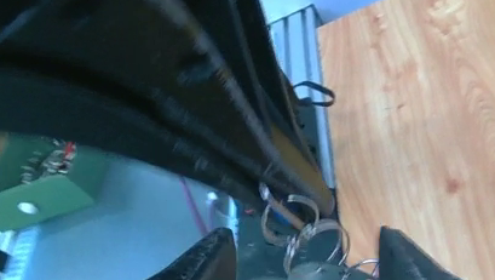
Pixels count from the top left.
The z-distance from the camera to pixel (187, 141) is 13.3 cm.
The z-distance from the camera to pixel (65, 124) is 11.5 cm.
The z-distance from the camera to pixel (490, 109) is 50.4 cm.
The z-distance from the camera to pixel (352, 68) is 66.1 cm.
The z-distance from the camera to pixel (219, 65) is 11.9 cm.
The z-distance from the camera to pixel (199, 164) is 13.8 cm.
